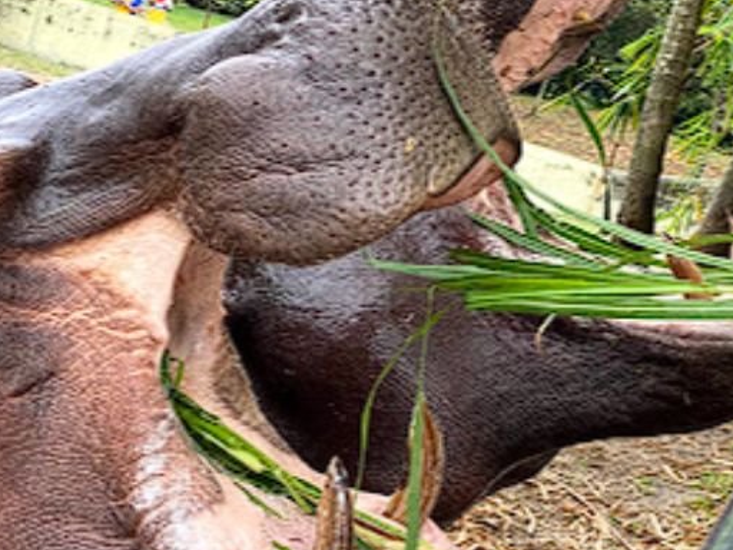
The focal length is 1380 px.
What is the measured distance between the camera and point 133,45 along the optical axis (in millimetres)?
4850

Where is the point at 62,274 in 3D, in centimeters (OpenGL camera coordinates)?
(-19, 0, -85)

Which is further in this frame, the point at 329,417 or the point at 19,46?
the point at 19,46

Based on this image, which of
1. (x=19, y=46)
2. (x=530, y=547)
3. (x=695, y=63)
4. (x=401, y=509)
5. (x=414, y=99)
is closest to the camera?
(x=414, y=99)

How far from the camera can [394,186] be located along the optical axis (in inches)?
29.9

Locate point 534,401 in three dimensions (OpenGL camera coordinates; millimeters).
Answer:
(123, -92, -1005)

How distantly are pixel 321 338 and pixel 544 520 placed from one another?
116 cm

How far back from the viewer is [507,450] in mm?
1024

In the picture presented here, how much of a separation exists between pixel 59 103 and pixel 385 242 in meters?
0.25

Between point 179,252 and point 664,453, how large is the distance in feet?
6.17

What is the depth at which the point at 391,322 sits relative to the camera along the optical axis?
3.32 feet

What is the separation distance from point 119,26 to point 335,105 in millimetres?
4879

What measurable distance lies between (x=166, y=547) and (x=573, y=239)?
36 cm

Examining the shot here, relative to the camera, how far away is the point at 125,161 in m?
0.85

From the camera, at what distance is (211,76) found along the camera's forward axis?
773mm

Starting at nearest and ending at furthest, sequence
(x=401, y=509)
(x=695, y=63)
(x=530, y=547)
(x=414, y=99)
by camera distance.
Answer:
1. (x=414, y=99)
2. (x=401, y=509)
3. (x=530, y=547)
4. (x=695, y=63)

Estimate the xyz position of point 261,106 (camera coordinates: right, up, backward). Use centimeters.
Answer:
(-6, 9, -76)

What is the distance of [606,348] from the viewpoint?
0.98 metres

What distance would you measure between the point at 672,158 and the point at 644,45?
2.42 metres

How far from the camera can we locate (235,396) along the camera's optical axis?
98cm

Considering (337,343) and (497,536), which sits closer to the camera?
(337,343)

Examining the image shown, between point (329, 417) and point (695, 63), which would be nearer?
point (329, 417)

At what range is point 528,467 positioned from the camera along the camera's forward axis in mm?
1086
